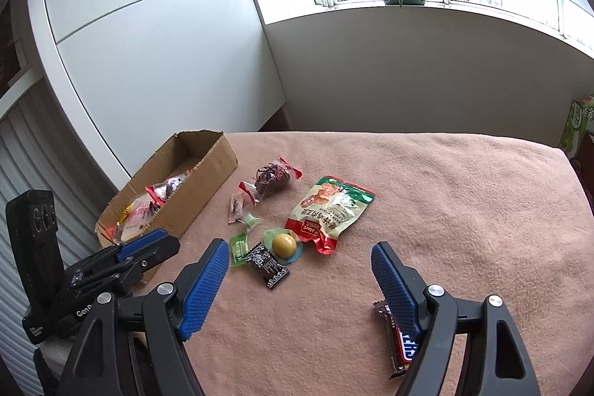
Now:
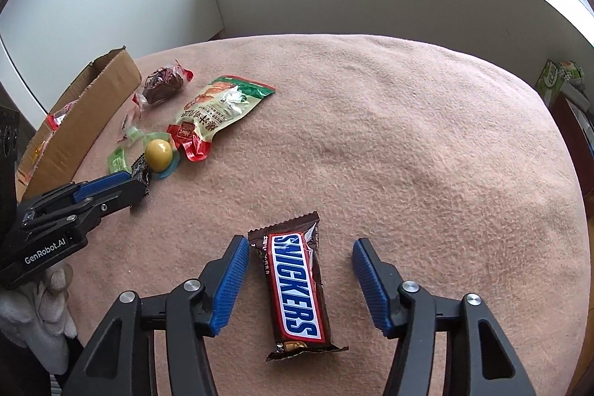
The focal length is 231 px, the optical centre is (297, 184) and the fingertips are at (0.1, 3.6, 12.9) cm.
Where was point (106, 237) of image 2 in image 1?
[234, 307]
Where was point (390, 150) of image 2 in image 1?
[457, 242]
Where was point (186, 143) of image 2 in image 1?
[316, 240]
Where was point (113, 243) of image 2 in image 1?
[245, 313]
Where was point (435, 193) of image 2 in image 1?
[485, 268]
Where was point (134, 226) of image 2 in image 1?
[269, 300]
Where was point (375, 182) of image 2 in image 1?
[449, 264]
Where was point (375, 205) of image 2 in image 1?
[449, 279]
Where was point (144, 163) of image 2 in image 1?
[273, 251]
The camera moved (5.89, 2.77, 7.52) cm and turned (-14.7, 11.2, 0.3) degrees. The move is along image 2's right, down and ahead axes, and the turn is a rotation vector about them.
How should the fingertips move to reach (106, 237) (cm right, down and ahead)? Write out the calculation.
In image 1: (234, 307)
Lens distortion: too large to triangulate
Estimated depth ≈ 14.4 cm
Right of the camera ≈ -16.5 cm
Down from the camera ≈ 4.6 cm
From the fingertips = (right, down, depth) − fingertips = (-16.5, 4.6, 14.4) − (0.1, 3.6, 12.9) = (-16.6, 1.0, 1.5) cm
Between the fingers? no
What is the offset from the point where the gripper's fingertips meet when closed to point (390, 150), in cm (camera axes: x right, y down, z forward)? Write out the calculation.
In image 1: (457, 242)
Lens distortion: too large to triangulate
Estimated depth ≈ 14.9 cm
Right of the camera ≈ 6.4 cm
Down from the camera ≈ -2.3 cm
From the fingertips = (right, down, depth) − fingertips = (6.4, -2.3, 14.9) − (0.1, 3.6, 12.9) = (6.3, -5.9, 2.0) cm
Between the fingers? no
